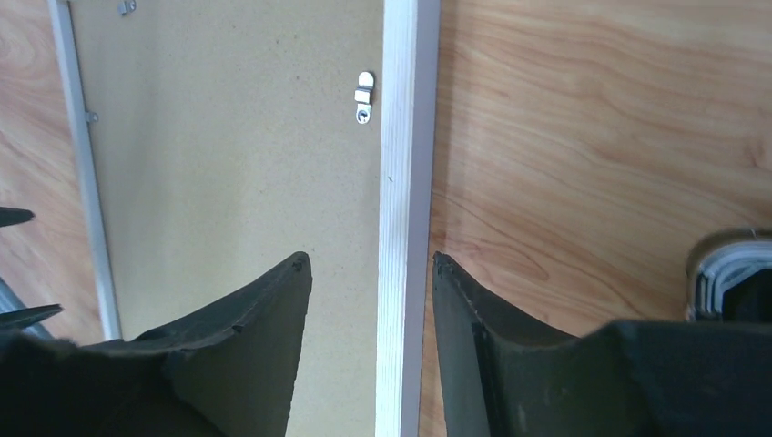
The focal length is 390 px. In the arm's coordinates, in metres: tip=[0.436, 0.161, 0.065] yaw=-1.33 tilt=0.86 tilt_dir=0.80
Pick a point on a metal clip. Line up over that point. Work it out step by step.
Metal clip: at (362, 95)
Where the gripper would land: (411, 242)
Error right in the picture ≈ -0.026 m
Error up in the picture ≈ 0.067 m
Picture right, in the arm's axes = (cos(yaw), sin(yaw)) = (cos(-1.33), sin(-1.33)) = (0.238, -0.971)
Picture up, in the arm's axes = (-sin(yaw), cos(yaw)) = (0.971, 0.238)
Move = error right * picture right + error up * picture up = -0.026 * (0.238, -0.971) + 0.067 * (0.971, 0.238) = (0.059, 0.041) m
New position = tip + move = (0.436, 0.161) + (0.059, 0.041) = (0.495, 0.202) m
Distance to move = sqrt(0.059^2 + 0.041^2) = 0.072 m
Lined up before moving (within 0.02 m)? 0.072 >= 0.02, so no
